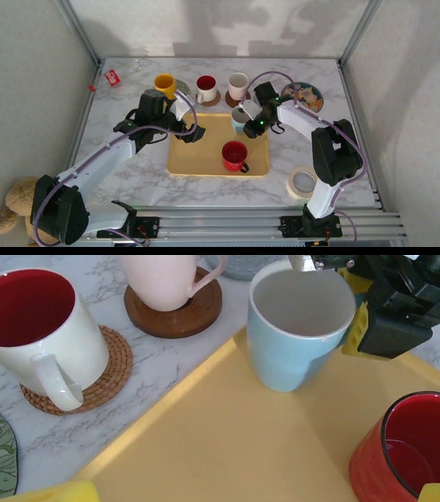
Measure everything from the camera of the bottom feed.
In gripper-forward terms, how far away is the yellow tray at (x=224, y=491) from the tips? Around 129 millimetres forward.
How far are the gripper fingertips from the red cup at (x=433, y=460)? Looks like 244 millimetres.
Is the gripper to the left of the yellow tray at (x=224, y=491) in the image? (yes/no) No.
